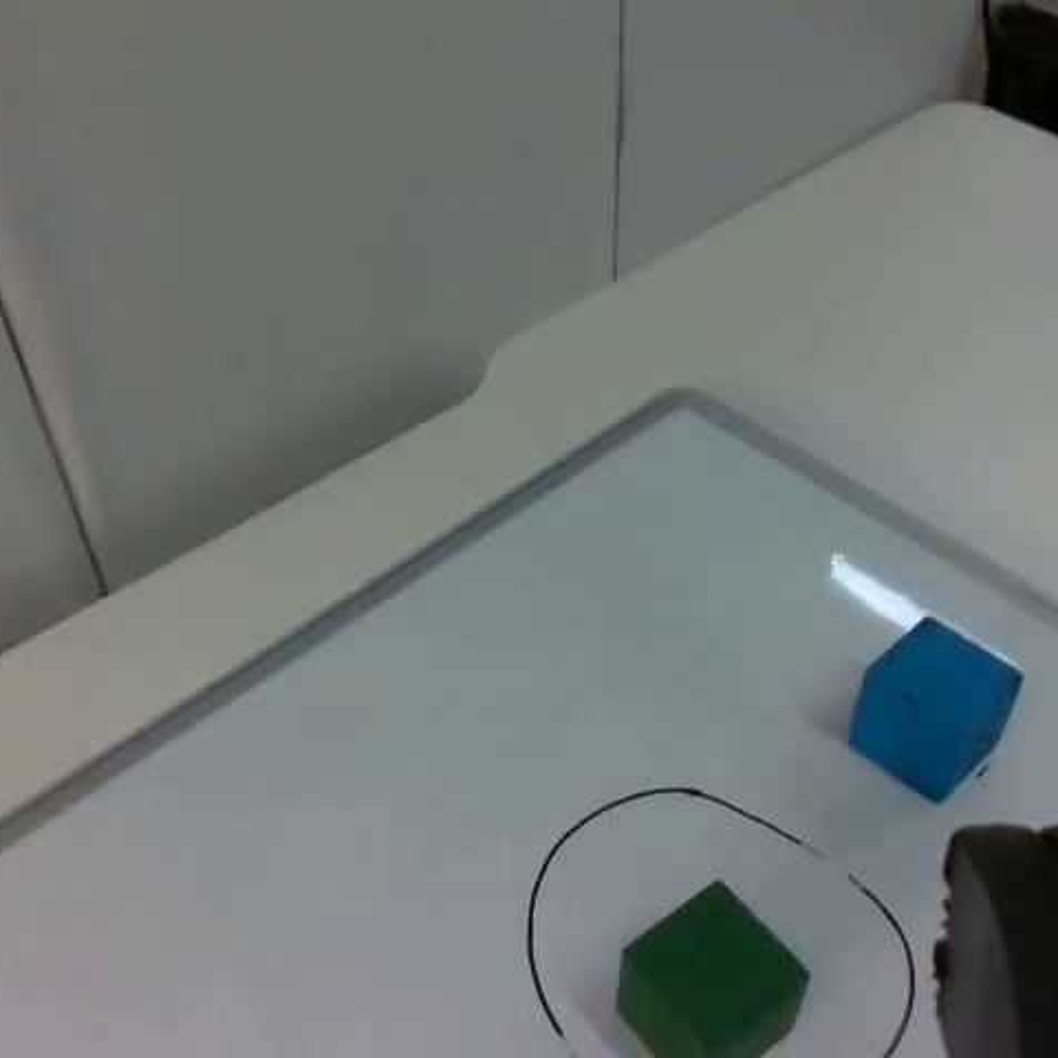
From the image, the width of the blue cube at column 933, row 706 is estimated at 2.5 inches.
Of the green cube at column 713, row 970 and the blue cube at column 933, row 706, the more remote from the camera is the blue cube.
